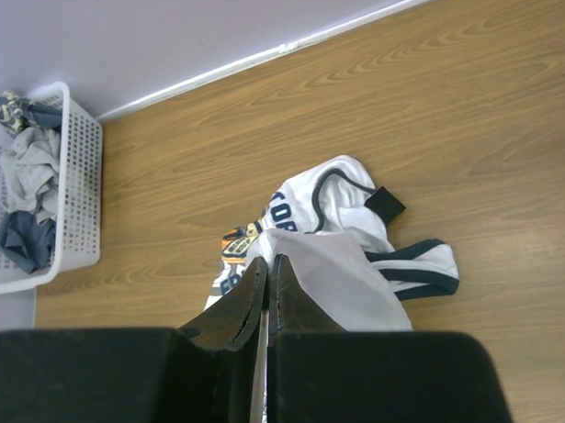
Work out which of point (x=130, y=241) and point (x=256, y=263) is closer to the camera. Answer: Point (x=256, y=263)
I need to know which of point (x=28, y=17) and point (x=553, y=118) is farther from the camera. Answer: Point (x=28, y=17)
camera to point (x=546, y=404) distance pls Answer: 13.8 in
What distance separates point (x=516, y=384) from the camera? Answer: 14.2 in
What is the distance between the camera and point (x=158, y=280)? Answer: 23.0 in
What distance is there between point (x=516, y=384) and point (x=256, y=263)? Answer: 14.7 in
